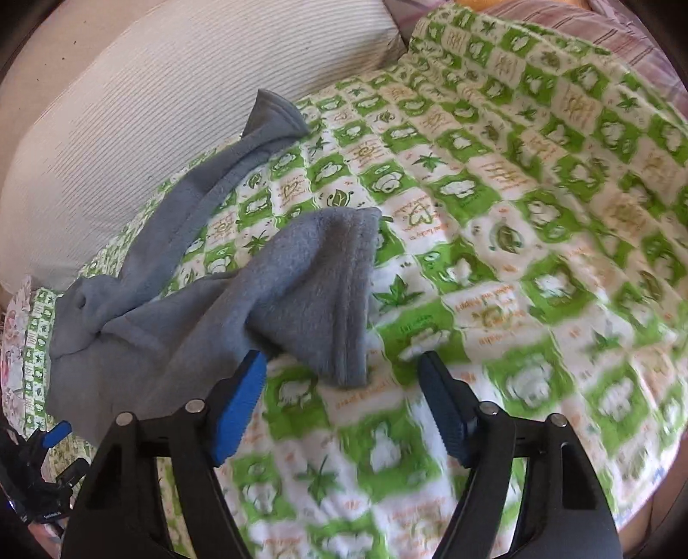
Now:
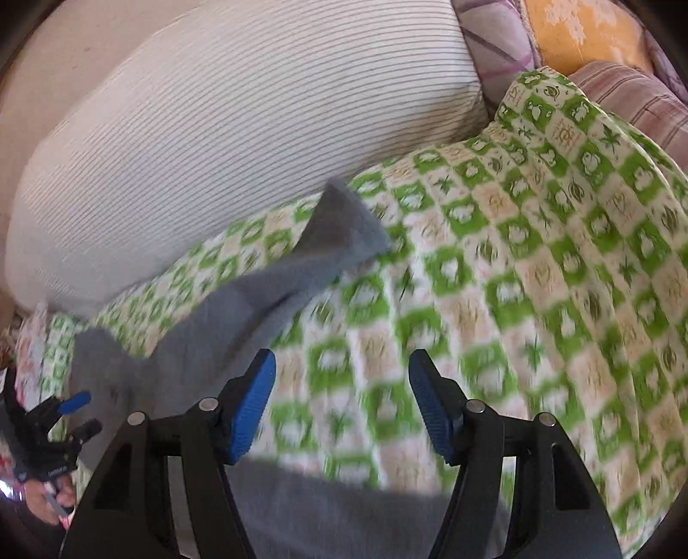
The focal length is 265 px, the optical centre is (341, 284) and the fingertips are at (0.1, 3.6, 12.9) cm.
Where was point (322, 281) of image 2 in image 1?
[255, 162]
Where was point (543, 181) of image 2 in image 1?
[439, 73]
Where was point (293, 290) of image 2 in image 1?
[230, 167]
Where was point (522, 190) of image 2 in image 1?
[420, 81]
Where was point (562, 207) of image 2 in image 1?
[455, 83]
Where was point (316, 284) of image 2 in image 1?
[250, 164]
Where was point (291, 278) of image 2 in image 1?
[231, 159]
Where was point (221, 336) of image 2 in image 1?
[175, 215]
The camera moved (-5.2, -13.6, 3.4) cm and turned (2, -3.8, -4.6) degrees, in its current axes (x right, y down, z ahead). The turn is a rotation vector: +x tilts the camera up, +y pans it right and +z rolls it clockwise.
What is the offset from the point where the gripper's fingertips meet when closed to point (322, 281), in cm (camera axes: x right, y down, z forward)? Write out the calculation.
Same point in image 1: (255, 162)
Lens distortion: too large to triangulate
Depth ≈ 24.1 cm
Right of the camera = (x - centre x) * depth / focal length = (322 - 341) * 24.1 / 265 = -1.7 cm
Down from the camera = (y - centre y) * depth / focal length = (281 - 284) * 24.1 / 265 = -0.3 cm
Offset = (right, down, depth) - fingertips = (-1.7, -0.3, 24.1) - (0.1, 3.6, 12.9) = (-1.8, -3.9, 11.2) cm
Between the fingers? no
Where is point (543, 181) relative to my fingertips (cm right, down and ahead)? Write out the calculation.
Same point in image 1: (439, 73)
Lens distortion: too large to triangulate
Depth ≈ 19.7 cm
Right of the camera ≈ 20.7 cm
Down from the camera ≈ -10.5 cm
Offset = (right, down, depth) - fingertips = (20.7, -10.5, 19.7) - (0.1, 3.6, 12.9) = (20.6, -14.1, 6.8) cm
Between the fingers? no
